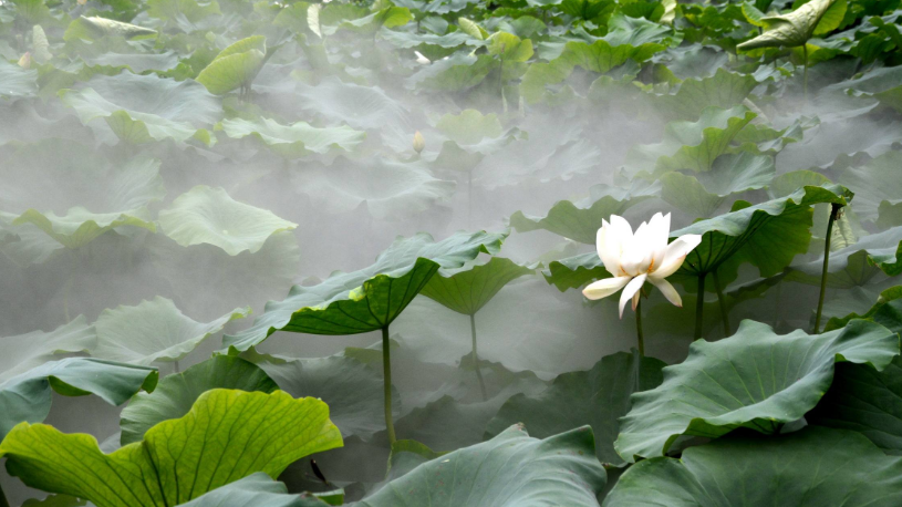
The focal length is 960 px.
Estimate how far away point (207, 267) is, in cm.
216.3
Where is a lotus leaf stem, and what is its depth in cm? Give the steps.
Pixel: (826, 262)
Endpoints: (816, 332), (835, 204)
Span in pixels = √((835 - 816)² + (332 - 204)²) = 129 px
Physical span ≈ 21.7 cm
Distance from the camera = focal length × physical span / span in pixels = 960 × 21.7 / 129 = 161.5 cm
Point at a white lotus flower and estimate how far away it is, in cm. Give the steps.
Pixel: (639, 259)
Endpoints: (582, 290), (700, 235)
Span in pixels = √((700 - 582)² + (290 - 235)²) = 130 px
Physical span ≈ 21.1 cm
Distance from the camera = focal length × physical span / span in pixels = 960 × 21.1 / 130 = 155.8 cm
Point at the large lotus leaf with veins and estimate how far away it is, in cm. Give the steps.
Pixel: (177, 452)
Endpoints: (14, 475), (333, 428)
Span in pixels = √((333 - 14)² + (475 - 428)²) = 322 px
Physical span ≈ 43.6 cm
Distance from the camera = focal length × physical span / span in pixels = 960 × 43.6 / 322 = 130.0 cm
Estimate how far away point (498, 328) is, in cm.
184.5
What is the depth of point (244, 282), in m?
2.120
